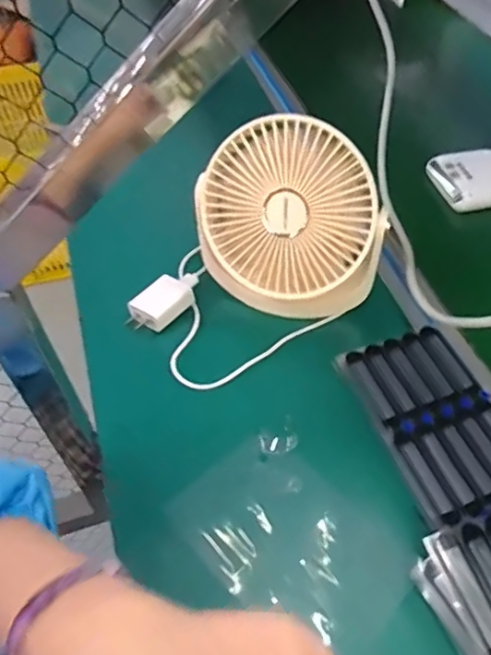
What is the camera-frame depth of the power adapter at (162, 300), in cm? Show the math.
Edges: (135, 322), (195, 275)
Actual size parallel to the image plane ≈ 7.2 cm
Size in the image = √((195 − 135)² + (322 − 275)²) = 76 px
Focal length ≈ 550 px
Distance from the camera = focal length × actual size ÷ size in the image = 550 × 7.2 ÷ 76 = 52.1 cm
